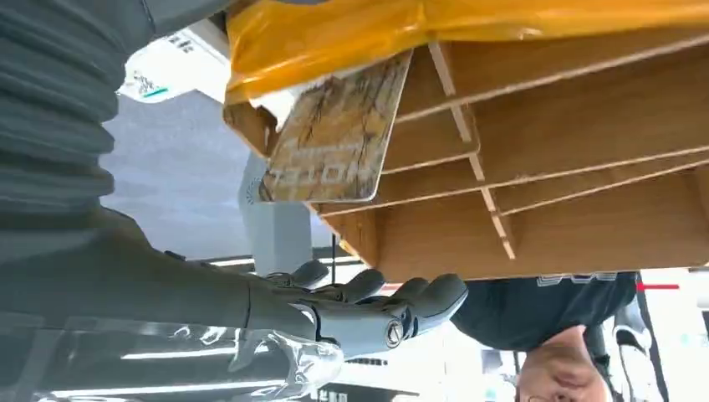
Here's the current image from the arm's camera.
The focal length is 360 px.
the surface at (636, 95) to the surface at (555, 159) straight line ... 3.8 cm.
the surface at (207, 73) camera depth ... 19.5 cm.
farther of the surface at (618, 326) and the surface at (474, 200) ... The surface at (618, 326).
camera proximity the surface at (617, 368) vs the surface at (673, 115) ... The surface at (673, 115).
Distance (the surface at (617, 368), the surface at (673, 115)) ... 170.7 cm.
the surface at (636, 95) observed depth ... 14.4 cm.
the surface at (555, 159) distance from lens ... 15.3 cm.
